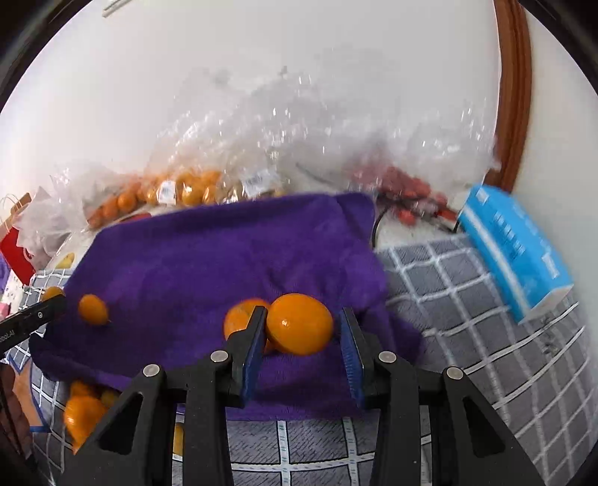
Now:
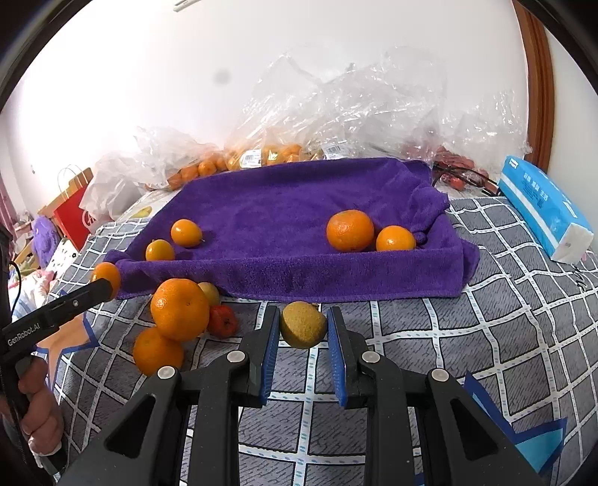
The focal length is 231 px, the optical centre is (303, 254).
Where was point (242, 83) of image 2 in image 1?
[161, 98]
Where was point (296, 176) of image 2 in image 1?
[207, 223]
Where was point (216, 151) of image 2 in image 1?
[136, 180]
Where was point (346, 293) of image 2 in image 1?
[248, 416]
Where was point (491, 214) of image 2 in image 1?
[448, 267]
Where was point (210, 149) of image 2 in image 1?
[131, 178]
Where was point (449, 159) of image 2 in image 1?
[398, 185]
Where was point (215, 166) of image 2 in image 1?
[136, 198]
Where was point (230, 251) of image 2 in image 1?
[134, 338]
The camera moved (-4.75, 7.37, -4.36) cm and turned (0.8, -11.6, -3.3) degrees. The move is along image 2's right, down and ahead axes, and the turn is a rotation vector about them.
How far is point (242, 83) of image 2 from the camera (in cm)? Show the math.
Same point in image 1: (161, 98)
Lens distortion: too large to triangulate
Depth by eye: about 38.1 cm
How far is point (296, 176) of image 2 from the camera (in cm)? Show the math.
Same point in image 1: (207, 223)
Lens distortion: too large to triangulate
Depth by eye: about 31.8 cm
